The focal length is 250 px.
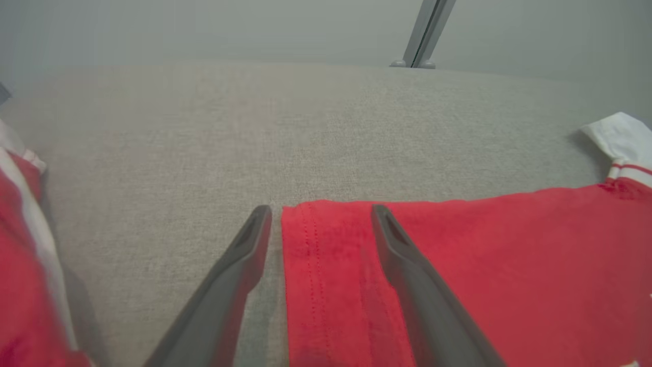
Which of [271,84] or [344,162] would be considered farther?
[271,84]

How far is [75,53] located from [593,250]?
2.800ft

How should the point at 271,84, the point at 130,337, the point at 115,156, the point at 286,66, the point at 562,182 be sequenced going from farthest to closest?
the point at 286,66, the point at 271,84, the point at 562,182, the point at 115,156, the point at 130,337

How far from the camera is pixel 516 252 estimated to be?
14.4 centimetres

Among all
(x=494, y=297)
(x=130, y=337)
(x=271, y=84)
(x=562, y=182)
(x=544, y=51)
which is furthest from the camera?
(x=544, y=51)

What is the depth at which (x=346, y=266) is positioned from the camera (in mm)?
127

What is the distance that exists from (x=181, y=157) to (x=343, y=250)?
0.412 feet

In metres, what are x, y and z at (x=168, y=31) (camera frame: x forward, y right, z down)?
(0.501, -0.318, -0.300)

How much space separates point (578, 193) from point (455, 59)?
21.56 inches

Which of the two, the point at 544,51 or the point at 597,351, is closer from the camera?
the point at 597,351

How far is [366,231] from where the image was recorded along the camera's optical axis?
0.14 meters

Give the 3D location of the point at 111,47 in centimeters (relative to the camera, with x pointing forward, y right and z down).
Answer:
(51.3, -45.2, -27.8)

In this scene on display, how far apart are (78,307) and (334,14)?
1.872ft

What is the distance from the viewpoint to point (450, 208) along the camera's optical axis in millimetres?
153

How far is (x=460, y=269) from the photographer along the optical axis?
0.14 m

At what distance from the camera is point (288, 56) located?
1.849ft

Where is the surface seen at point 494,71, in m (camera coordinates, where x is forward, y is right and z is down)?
(0.641, 0.441, -0.279)

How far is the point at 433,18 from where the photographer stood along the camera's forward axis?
0.53 metres

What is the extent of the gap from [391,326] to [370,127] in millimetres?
147

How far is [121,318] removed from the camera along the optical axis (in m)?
0.11

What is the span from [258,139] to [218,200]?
2.25 inches

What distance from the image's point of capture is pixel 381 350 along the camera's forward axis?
108mm

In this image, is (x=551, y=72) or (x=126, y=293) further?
(x=551, y=72)
